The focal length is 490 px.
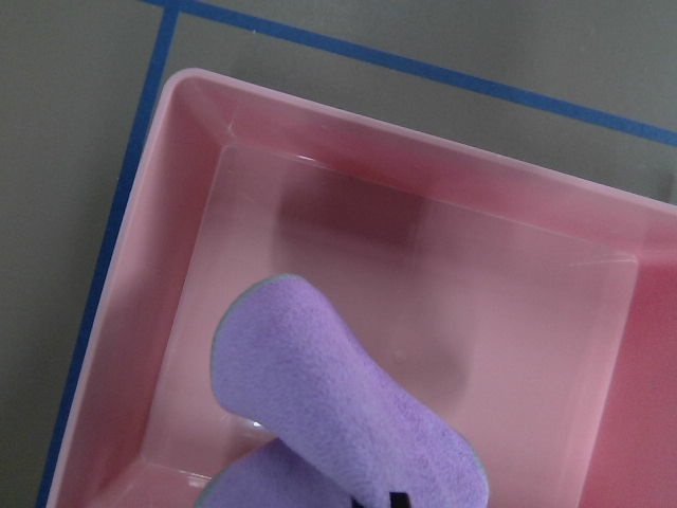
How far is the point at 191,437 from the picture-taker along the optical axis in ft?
1.059

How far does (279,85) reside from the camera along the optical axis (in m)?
0.332

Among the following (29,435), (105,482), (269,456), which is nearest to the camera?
(269,456)

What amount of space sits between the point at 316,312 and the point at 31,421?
235 mm

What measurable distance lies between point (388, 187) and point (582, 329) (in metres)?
0.167

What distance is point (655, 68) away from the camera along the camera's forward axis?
1.135 feet

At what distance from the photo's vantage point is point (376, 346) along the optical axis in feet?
1.087

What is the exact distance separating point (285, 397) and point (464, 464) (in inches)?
3.14

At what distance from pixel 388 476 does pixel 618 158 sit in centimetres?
28.4

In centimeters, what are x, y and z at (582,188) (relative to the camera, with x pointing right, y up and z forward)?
(11.9, 3.1, 24.0)

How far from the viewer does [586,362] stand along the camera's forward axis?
339 mm

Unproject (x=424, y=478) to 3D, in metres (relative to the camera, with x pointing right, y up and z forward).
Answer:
(0.033, -0.087, 0.189)

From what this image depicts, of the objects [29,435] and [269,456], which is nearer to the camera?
[269,456]

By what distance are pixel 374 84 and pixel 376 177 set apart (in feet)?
0.221

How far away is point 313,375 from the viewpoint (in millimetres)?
196

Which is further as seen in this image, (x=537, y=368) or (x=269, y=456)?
(x=537, y=368)

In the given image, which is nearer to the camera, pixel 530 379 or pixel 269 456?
pixel 269 456

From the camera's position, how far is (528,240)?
0.337 metres

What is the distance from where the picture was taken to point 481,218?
0.335m

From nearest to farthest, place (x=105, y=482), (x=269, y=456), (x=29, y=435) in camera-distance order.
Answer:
(x=269, y=456) → (x=105, y=482) → (x=29, y=435)

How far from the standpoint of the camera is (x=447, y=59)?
338mm

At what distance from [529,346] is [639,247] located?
3.88 inches

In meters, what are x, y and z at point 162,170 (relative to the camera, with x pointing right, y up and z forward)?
(-0.087, 0.040, 0.241)
